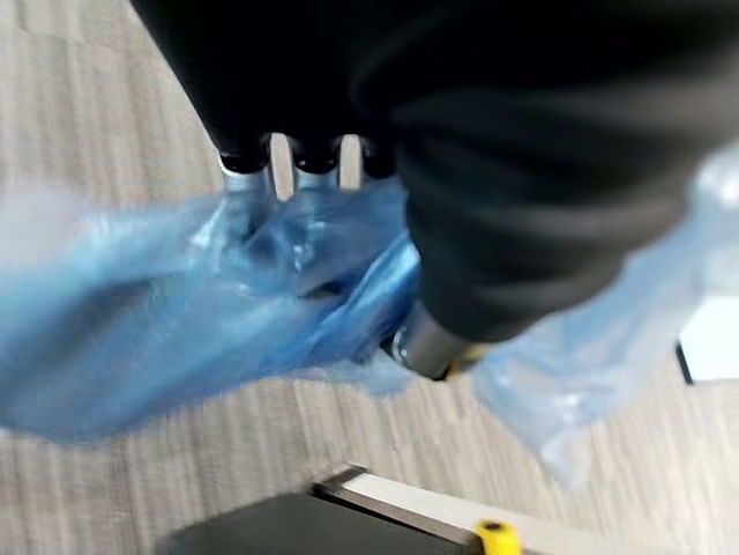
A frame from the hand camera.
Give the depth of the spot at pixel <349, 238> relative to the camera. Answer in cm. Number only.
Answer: 11.3
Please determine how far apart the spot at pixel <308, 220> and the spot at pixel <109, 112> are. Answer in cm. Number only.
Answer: 62.4
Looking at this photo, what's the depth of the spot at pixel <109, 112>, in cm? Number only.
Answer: 54.3
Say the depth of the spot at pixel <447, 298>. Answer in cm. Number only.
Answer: 7.8
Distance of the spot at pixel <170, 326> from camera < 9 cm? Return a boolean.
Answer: False
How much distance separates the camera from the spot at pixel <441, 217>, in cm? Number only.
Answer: 6.3
